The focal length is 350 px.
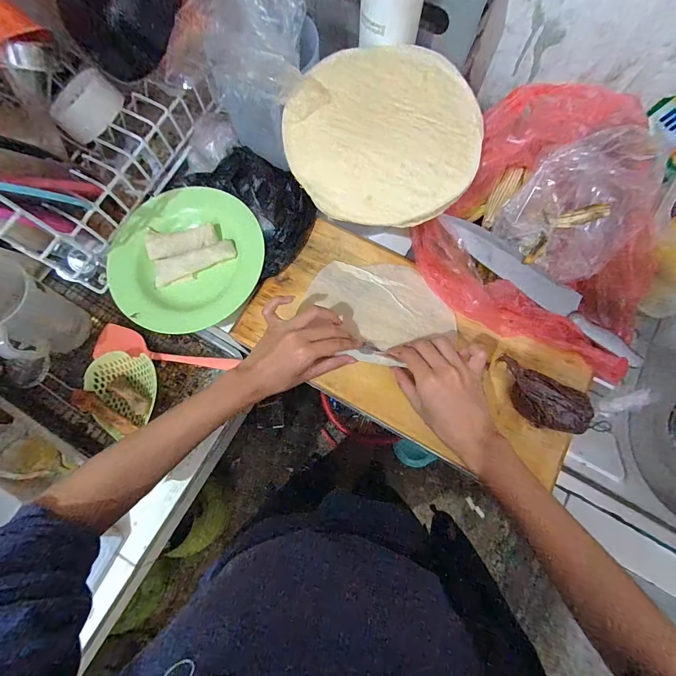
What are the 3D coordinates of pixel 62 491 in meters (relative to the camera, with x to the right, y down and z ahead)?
(-0.223, 0.124, 0.282)

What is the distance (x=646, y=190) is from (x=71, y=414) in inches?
33.91

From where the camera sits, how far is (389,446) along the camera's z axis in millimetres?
1255

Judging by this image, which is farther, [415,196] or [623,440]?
[623,440]

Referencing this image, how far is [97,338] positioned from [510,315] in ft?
2.297

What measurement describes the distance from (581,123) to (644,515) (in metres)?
0.425

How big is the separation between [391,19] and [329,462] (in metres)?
1.193

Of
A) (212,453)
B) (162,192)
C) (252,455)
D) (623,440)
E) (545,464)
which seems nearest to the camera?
(545,464)

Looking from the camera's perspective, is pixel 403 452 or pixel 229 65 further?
pixel 403 452

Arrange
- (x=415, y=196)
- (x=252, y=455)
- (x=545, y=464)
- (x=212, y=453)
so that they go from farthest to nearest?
(x=252, y=455), (x=212, y=453), (x=545, y=464), (x=415, y=196)

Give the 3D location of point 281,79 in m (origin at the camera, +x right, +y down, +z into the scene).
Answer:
(-0.068, -0.311, 0.420)

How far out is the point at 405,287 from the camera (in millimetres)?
435

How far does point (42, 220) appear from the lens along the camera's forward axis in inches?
14.63

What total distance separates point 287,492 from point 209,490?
0.260 m

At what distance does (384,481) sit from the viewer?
4.058 feet

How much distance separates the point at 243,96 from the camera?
43.1 centimetres

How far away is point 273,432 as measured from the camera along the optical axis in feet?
4.033

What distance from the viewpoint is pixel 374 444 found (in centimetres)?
126.2

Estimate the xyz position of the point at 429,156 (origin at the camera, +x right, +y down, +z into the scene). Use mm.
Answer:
(90, -177, 341)

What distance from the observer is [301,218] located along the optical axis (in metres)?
0.452

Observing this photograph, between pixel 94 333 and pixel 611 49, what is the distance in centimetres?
89.6

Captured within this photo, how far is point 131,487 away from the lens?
308 mm

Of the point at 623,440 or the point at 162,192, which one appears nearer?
the point at 623,440
